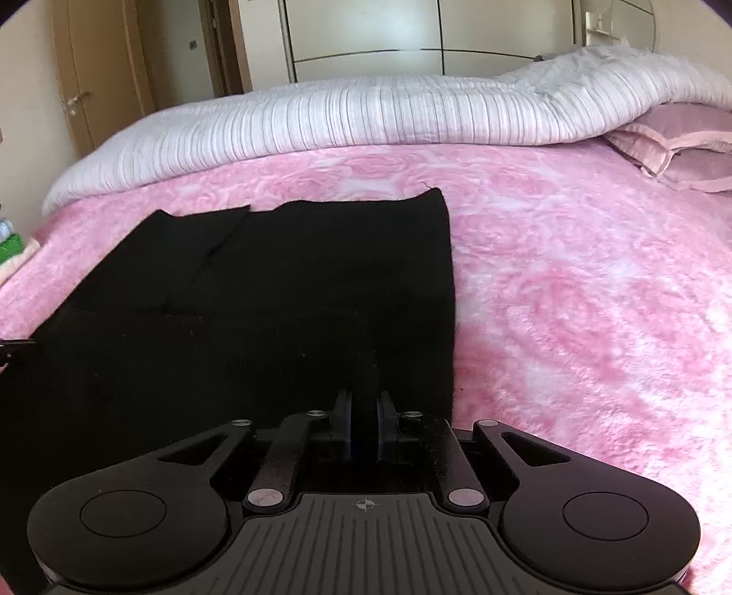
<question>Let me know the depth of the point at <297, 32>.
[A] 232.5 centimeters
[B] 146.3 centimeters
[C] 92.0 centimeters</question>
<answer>[B]</answer>
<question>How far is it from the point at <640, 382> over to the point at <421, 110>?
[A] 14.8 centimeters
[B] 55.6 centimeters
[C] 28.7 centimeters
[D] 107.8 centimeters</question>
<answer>[B]</answer>
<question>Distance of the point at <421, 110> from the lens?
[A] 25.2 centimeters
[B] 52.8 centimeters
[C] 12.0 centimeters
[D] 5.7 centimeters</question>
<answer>[B]</answer>
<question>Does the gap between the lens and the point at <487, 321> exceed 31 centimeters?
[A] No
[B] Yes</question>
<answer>[A]</answer>
